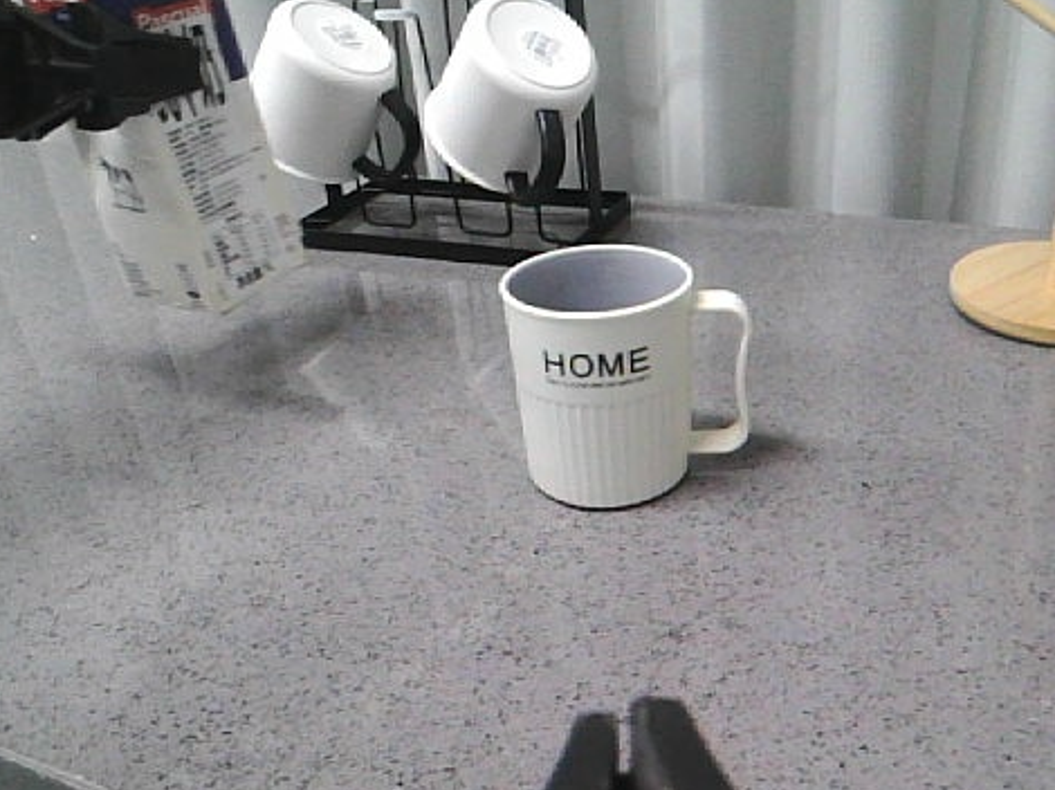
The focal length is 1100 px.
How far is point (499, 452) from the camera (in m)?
0.528
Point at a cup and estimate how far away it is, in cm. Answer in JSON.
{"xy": [593, 398], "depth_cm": 43.8}
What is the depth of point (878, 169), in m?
0.758
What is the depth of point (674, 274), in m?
0.455
